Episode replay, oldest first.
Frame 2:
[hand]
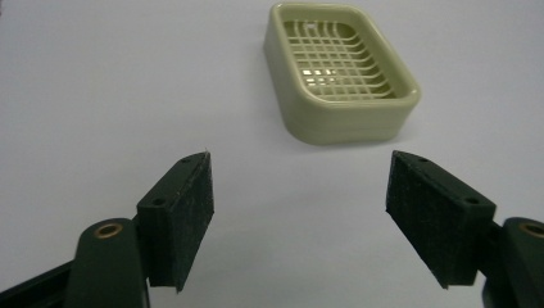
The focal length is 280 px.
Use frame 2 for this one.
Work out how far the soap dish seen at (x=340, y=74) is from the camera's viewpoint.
~20.7 cm
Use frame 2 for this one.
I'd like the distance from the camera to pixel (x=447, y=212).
~7.2 cm
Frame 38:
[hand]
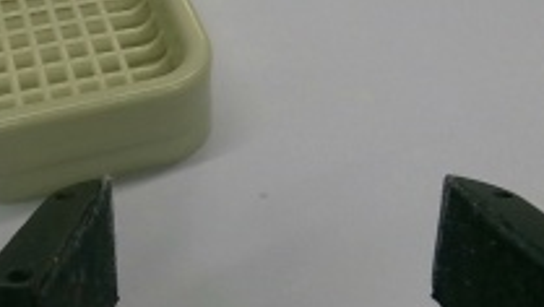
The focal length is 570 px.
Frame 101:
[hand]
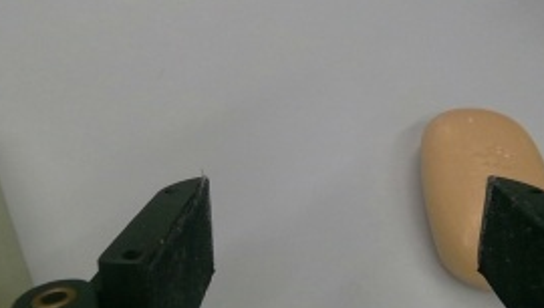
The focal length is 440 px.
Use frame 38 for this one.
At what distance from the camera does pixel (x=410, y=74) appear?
~22.8 cm
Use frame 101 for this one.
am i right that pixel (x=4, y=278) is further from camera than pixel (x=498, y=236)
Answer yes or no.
yes
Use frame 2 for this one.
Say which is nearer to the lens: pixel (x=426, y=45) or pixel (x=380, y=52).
pixel (x=380, y=52)
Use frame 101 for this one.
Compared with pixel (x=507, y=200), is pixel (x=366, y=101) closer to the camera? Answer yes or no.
no
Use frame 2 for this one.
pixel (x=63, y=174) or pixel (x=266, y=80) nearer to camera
pixel (x=63, y=174)
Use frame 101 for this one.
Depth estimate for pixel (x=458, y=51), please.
~26.4 cm
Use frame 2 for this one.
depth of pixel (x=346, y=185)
~16.9 cm
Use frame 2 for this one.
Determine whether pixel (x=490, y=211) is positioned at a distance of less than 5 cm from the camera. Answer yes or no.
no
